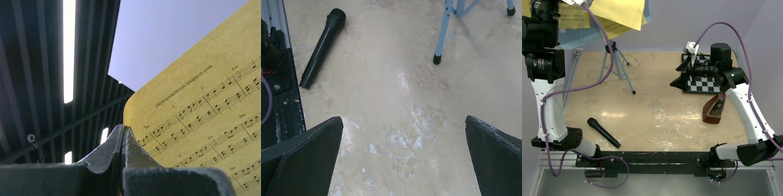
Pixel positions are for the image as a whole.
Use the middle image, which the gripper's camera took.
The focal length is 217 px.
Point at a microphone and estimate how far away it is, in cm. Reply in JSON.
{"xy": [321, 47], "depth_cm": 55.7}
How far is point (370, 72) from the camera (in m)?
0.549
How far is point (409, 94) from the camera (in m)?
0.516
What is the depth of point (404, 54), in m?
0.557
